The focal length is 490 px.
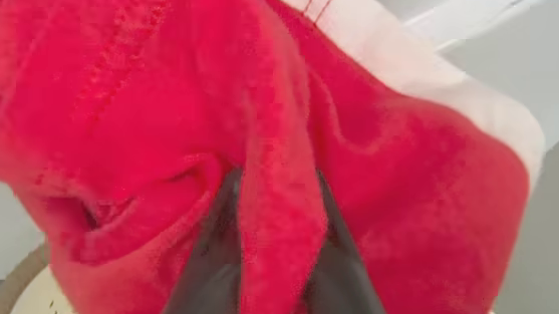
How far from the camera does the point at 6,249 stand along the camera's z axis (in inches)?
12.81

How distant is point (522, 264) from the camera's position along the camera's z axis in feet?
1.742

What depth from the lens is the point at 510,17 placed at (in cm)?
20.8

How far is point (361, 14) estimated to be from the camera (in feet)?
0.408

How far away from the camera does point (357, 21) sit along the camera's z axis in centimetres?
12.4

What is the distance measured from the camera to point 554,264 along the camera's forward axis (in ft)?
1.789

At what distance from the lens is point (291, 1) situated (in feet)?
0.405

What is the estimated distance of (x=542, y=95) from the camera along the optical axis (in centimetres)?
26.9

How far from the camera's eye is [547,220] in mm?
578
